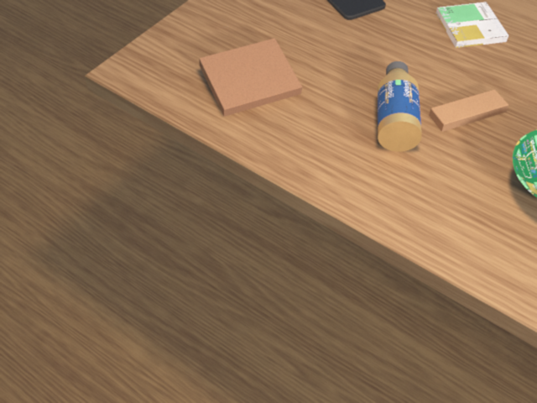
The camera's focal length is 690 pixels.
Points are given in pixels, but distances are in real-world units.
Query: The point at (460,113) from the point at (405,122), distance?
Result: 11 cm
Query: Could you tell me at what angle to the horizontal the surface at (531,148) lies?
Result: 48 deg
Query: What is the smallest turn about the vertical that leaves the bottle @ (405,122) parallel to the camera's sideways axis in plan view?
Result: 85 deg
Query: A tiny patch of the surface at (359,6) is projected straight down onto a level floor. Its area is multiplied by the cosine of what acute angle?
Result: 0 deg
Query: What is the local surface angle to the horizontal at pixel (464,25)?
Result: 1 deg
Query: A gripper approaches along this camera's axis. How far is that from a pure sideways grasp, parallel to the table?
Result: 51 deg
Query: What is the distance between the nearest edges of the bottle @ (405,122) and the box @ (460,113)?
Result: 2 cm
